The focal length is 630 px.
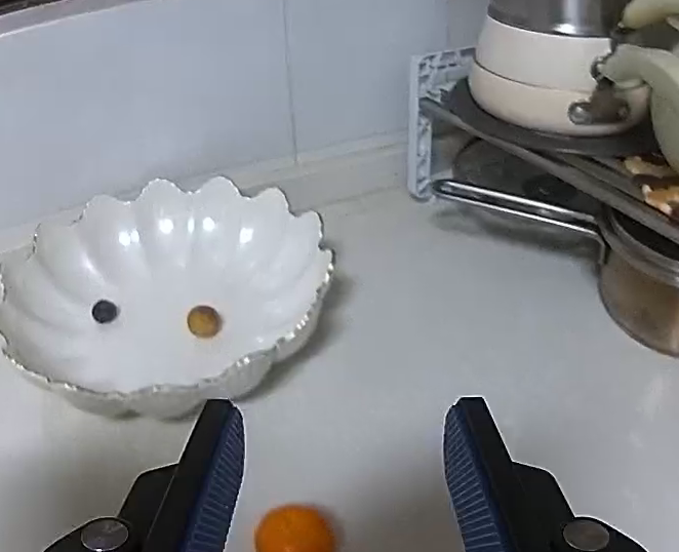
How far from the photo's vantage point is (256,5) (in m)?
0.553

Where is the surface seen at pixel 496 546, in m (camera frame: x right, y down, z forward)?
(0.021, 0.037, 0.079)

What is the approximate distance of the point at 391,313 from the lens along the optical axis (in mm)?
537

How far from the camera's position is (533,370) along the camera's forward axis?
472 millimetres

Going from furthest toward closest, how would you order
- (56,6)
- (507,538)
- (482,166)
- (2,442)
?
1. (482,166)
2. (56,6)
3. (2,442)
4. (507,538)

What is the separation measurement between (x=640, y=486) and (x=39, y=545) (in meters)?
0.395

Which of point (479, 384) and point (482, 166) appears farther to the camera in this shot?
point (482, 166)

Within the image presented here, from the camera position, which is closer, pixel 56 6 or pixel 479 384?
pixel 479 384

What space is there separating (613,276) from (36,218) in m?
0.537

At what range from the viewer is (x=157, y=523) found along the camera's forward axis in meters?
0.081

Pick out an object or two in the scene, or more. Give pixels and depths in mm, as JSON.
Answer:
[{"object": "small yellow fruit", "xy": [204, 322], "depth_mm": 496}, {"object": "white scalloped bowl", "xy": [264, 238], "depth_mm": 567}, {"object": "blueberry", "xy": [105, 312], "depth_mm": 520}]

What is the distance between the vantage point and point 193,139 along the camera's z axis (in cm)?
60.1

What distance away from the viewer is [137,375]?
473 mm

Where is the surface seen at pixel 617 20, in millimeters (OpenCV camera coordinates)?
(228, -207, 451)

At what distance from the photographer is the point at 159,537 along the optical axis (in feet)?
0.256

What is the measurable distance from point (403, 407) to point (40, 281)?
1.084 feet

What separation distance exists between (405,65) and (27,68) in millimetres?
388

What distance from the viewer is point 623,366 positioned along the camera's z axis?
0.466 m
